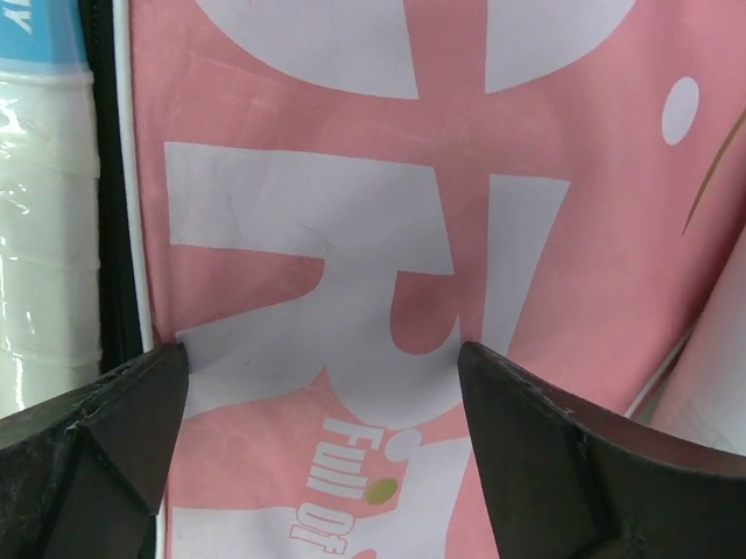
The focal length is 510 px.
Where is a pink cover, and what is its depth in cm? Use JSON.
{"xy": [423, 162], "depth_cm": 12.5}
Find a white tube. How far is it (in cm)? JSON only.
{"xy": [743, 398], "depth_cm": 14.0}
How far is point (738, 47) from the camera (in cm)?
12.3
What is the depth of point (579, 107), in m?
0.12
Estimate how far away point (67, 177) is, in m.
0.11
